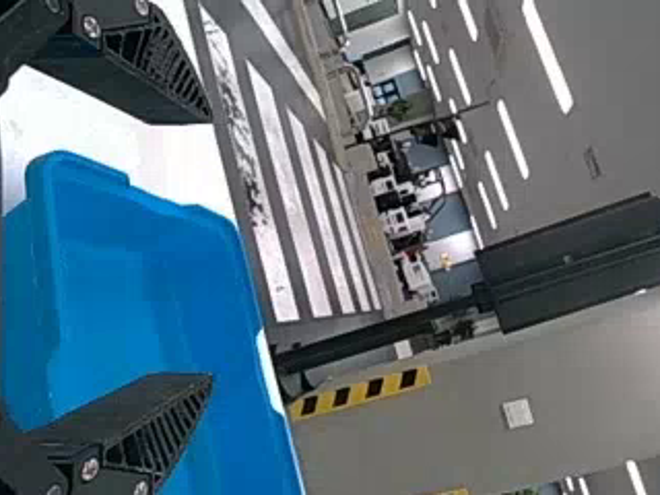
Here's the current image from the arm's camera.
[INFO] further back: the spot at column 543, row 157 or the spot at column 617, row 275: the spot at column 543, row 157
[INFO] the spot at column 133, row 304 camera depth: 0.42 meters
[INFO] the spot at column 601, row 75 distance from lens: 3.40 meters
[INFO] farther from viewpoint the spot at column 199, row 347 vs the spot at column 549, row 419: the spot at column 549, row 419
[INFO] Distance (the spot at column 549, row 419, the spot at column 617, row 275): 0.95 meters
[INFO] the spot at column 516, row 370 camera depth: 2.19 meters
